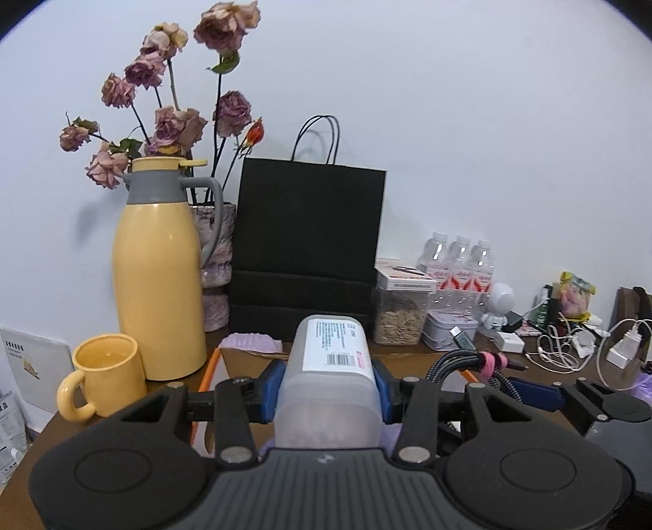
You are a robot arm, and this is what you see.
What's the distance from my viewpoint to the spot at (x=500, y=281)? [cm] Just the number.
69.7
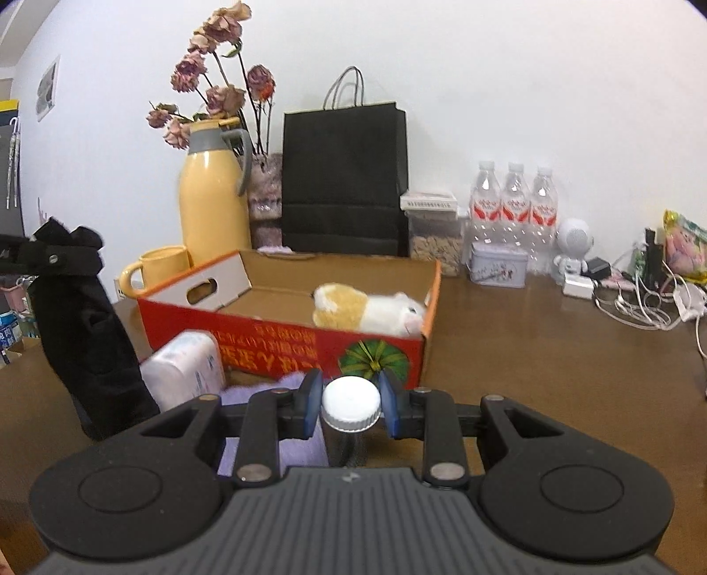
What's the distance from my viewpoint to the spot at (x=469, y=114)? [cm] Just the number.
58.0
